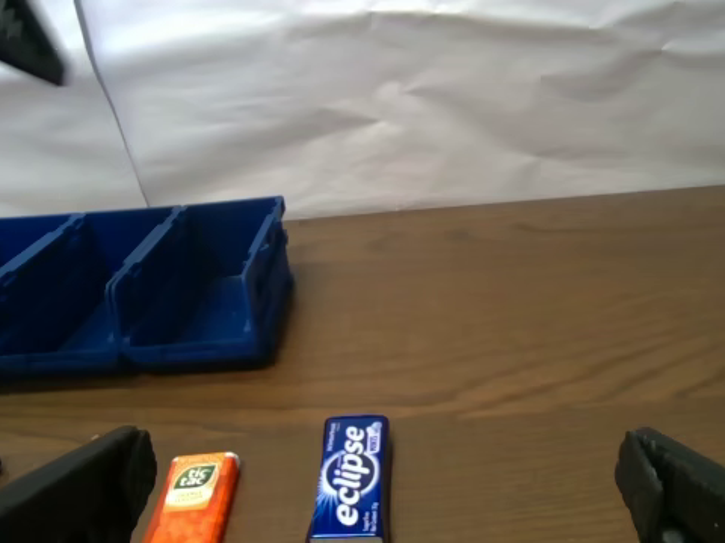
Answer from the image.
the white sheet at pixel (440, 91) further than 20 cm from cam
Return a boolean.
True
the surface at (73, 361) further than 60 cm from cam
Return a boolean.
False
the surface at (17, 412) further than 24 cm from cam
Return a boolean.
True
